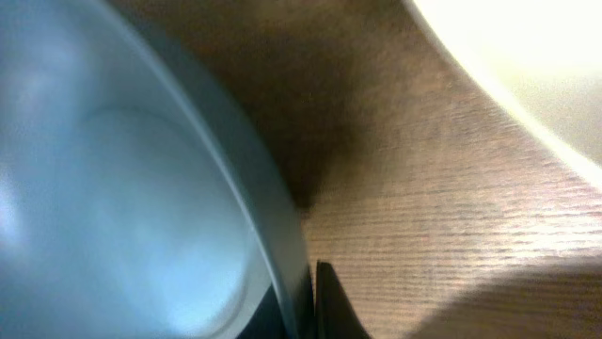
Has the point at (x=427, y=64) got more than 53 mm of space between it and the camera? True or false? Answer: True.
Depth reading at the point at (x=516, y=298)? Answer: 99 mm.
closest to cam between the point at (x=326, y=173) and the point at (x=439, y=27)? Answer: The point at (x=439, y=27).
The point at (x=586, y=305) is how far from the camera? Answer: 93 mm.
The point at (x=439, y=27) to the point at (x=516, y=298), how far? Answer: 89 mm.
